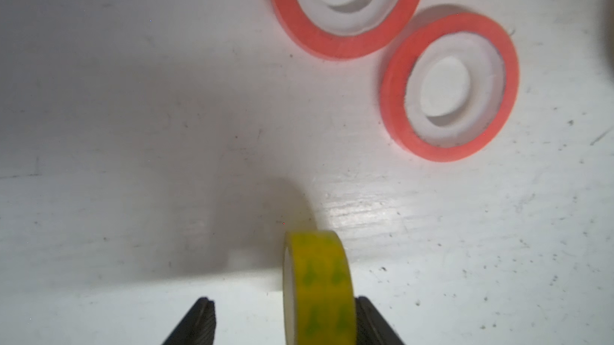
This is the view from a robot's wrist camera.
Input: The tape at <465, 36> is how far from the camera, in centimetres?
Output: 9.3cm
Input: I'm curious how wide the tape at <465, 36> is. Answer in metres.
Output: 0.052m
